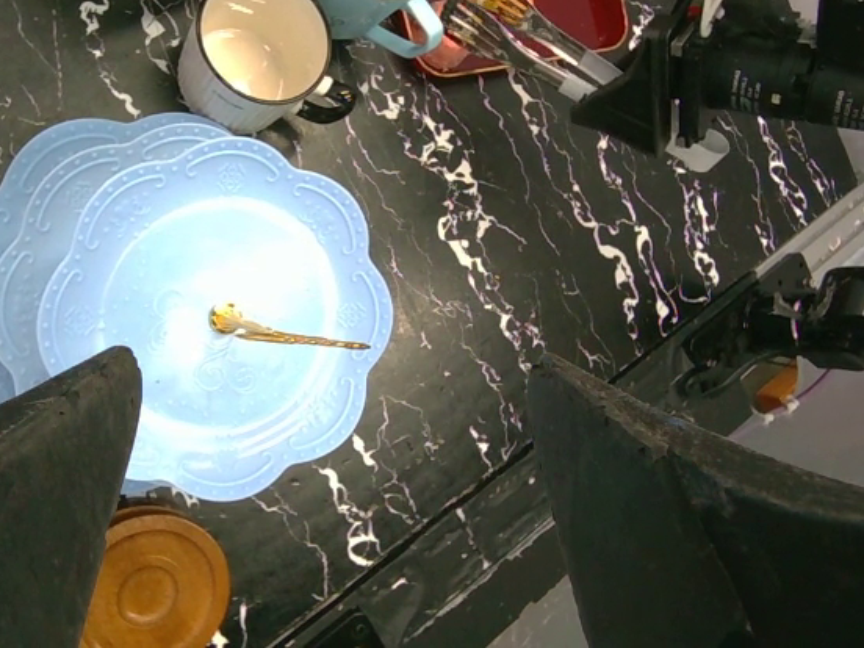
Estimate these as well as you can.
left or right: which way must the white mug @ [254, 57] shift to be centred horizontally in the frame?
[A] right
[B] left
[A]
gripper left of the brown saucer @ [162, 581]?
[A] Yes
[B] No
[B]
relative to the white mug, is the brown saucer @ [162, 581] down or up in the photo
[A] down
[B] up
[A]
